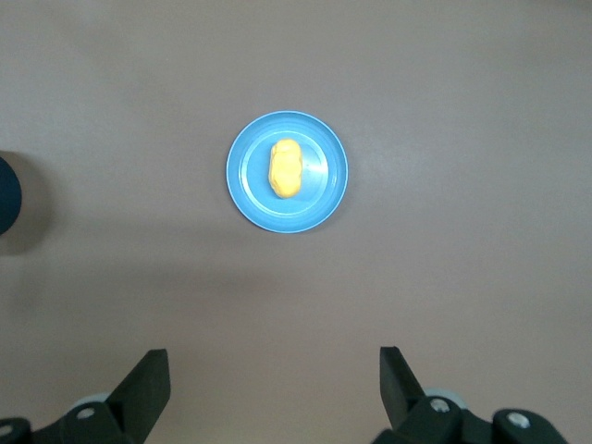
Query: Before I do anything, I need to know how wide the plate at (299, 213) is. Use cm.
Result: 19.6 cm
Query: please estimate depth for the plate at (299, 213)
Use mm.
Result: 600 mm
